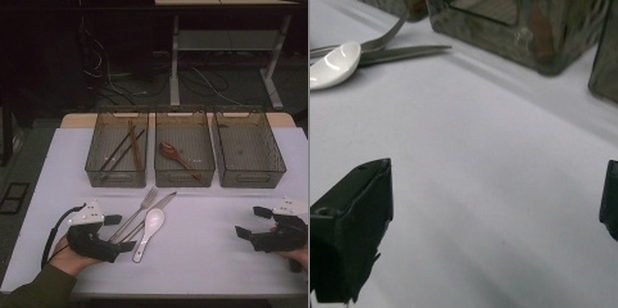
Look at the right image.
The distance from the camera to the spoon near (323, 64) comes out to 24.4 cm.
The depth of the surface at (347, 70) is 23.5 cm.
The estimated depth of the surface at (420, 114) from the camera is 20.8 cm.
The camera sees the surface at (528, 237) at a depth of 13.8 cm.
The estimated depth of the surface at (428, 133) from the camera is 19.5 cm.
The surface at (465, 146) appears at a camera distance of 18.2 cm.
